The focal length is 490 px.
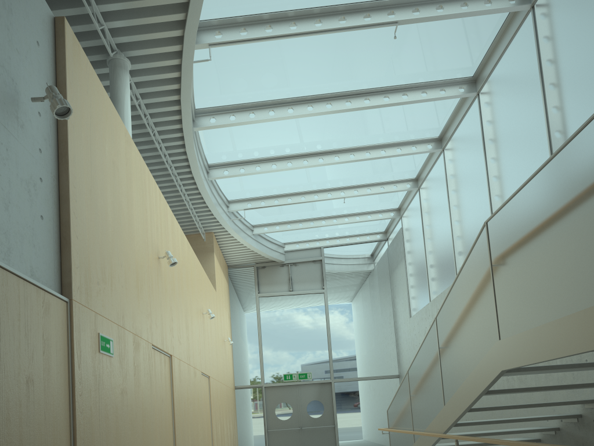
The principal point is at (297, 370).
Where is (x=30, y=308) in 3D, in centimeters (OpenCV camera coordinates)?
(-152, -36, 281)

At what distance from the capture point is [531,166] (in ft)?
20.7

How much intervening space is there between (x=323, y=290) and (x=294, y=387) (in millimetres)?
2912

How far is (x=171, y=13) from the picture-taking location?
5033mm

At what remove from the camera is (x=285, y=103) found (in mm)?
7607

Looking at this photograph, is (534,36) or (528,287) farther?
(534,36)

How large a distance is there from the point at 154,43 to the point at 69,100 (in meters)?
2.58

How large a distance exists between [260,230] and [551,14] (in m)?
8.05

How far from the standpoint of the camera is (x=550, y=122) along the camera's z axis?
5.81 metres

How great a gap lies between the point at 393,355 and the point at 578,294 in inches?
446

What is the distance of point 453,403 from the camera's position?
16.9 ft

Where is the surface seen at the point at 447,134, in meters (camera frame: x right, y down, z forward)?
(2.78, -4.35, 9.09)

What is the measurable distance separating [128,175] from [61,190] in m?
1.60

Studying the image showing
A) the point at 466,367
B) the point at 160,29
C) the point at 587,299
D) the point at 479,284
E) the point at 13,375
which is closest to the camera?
the point at 13,375

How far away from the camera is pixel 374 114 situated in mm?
8286

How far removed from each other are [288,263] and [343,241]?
1.76 m

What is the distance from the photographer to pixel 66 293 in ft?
10.9

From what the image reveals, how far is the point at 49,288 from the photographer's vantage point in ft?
10.3

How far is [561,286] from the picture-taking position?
3.08 metres

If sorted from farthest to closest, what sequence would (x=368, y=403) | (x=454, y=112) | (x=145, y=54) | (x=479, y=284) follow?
1. (x=368, y=403)
2. (x=454, y=112)
3. (x=145, y=54)
4. (x=479, y=284)

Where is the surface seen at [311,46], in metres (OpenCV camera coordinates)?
(0.19, -4.25, 6.48)

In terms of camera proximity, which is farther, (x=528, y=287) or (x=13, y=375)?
(x=528, y=287)

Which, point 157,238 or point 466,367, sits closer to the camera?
point 466,367
